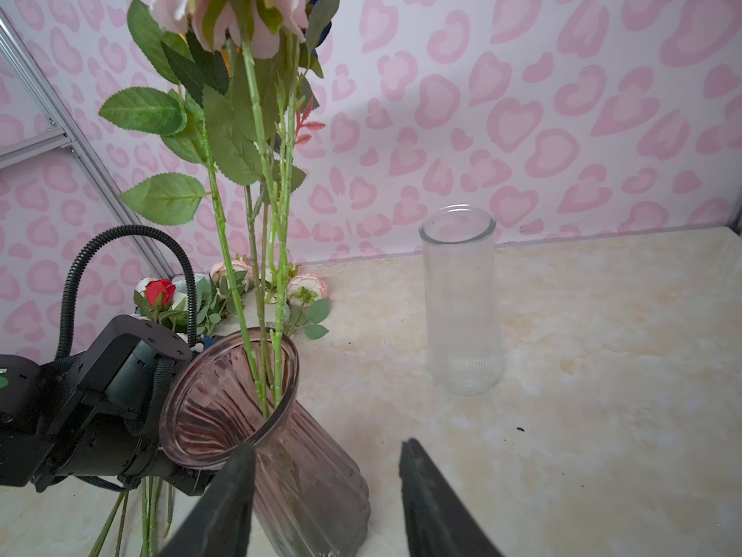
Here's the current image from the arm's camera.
For a straight-on approach to the vase near <310, 488>, shift the end effector 8 mm to the left and 144 mm down.
The gripper's remaining advance to be level with the vase near <310, 488> is 78 mm.
The distance separating the stem near <227, 262> from the fingertips is 167 mm.
